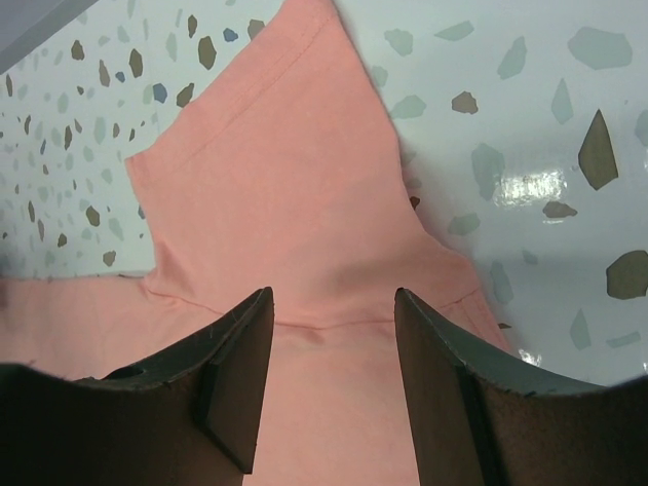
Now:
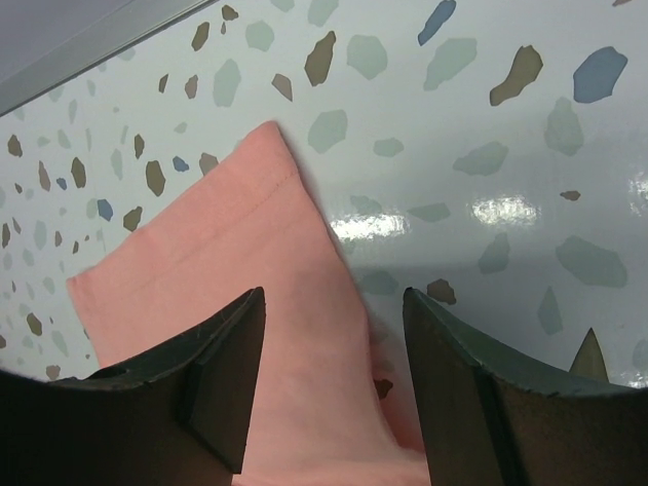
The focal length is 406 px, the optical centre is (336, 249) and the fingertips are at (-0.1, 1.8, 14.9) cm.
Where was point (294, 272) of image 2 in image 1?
[332, 110]
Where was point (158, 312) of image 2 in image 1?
[208, 176]
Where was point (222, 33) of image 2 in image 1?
out of view
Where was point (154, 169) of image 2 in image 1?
[206, 44]
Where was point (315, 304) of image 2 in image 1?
[351, 137]
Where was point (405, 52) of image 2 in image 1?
out of view
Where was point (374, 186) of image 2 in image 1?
[405, 18]
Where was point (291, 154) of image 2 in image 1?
[331, 0]
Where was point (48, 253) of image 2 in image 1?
[107, 145]
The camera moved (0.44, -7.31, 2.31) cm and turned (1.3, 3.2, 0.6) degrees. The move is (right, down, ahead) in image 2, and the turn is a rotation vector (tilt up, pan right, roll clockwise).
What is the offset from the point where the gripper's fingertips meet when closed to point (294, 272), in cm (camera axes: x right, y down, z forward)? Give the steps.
In image 1: (332, 110)
Lens distortion: small
With the camera's turn undone = (332, 110) rotated by (-1.3, -3.2, -0.6) degrees = (308, 120)
Disparity in y = 120 - 272 = -152 px
Pixels from centre = 120 - 249 = -129 px
Depth = (focal length × move down - pixels from centre × move ahead) / disparity = (406 × (-7.31) - (-129) × 2.31) / (-152) = (-2967.86 - (-297.99)) / (-152) = -2669.87 / (-152) = 17.6 cm
Right of the camera = (x - centre x) × depth / focal length = (294 - 336) × 17.6 / 406 = -1.8 cm
Down from the camera = (y - centre y) × depth / focal length = (272 - 249) × 17.6 / 406 = 1.0 cm
Offset = (right, down, depth) - fingertips = (-1.8, 1.0, 17.6) - (-0.1, 1.8, 14.9) = (-1.7, -0.8, 2.7) cm
Between the fingers? no
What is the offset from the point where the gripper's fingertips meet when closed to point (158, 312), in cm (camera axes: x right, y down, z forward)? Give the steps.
In image 1: (208, 176)
Lens distortion: small
With the camera's turn undone = (208, 176) rotated by (-1.3, -3.2, -0.6) degrees = (182, 186)
Disparity in y = 186 - 312 = -126 px
Pixels from centre = 186 - 249 = -63 px
Depth = (focal length × move down - pixels from centre × move ahead) / disparity = (406 × (-7.31) - (-63) × 2.31) / (-126) = (-2967.86 - (-145.53)) / (-126) = -2822.33 / (-126) = 22.4 cm
Right of the camera = (x - centre x) × depth / focal length = (158 - 336) × 22.4 / 406 = -9.8 cm
Down from the camera = (y - centre y) × depth / focal length = (312 - 249) × 22.4 / 406 = 3.5 cm
Offset = (right, down, depth) - fingertips = (-9.8, 3.5, 22.4) - (-0.1, 1.8, 14.9) = (-9.7, 1.7, 7.5) cm
Between the fingers? no
